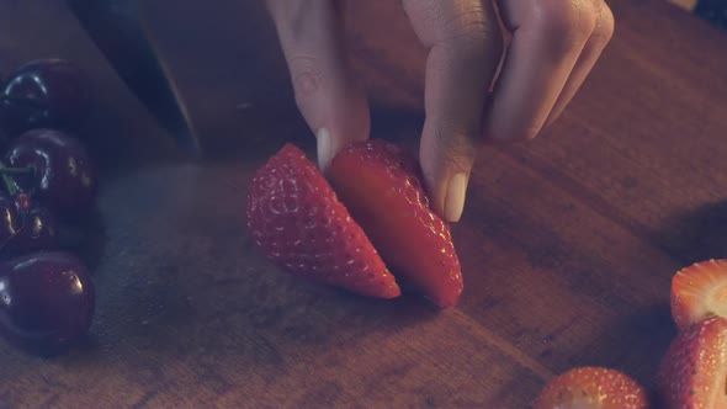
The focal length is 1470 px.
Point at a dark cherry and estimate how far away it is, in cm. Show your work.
Location: (53, 170)
Endpoints: (15, 139), (93, 203)
Apparent size = √((93 − 15)² + (203 − 139)²) = 101 px
Actual size ≈ 2.4 cm
Depth = focal length × actual size / apparent size = 1470 × 2.4 / 101 = 34.9 cm
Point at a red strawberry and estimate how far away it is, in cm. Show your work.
Location: (398, 217)
Endpoints: (350, 144), (455, 303)
Apparent size = √((455 − 350)² + (303 − 144)²) = 191 px
Actual size ≈ 4.3 cm
Depth = focal length × actual size / apparent size = 1470 × 4.3 / 191 = 33.1 cm
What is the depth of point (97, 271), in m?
0.342
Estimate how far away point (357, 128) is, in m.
0.349
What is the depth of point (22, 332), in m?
0.318
